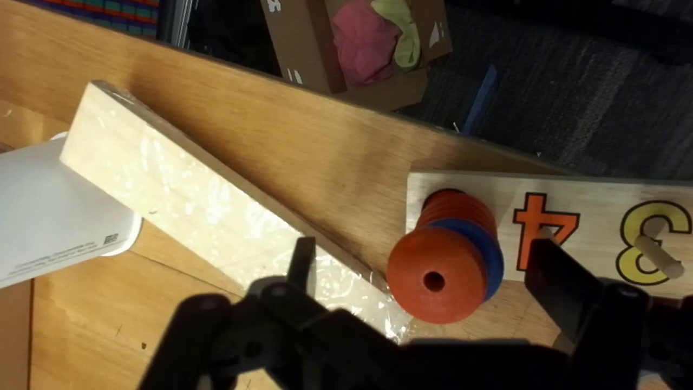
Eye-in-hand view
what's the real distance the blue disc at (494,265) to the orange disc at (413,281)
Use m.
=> 0.033m
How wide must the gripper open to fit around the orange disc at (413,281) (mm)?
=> 36mm
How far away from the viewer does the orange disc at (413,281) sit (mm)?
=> 146mm
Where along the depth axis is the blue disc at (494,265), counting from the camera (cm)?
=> 15.2cm
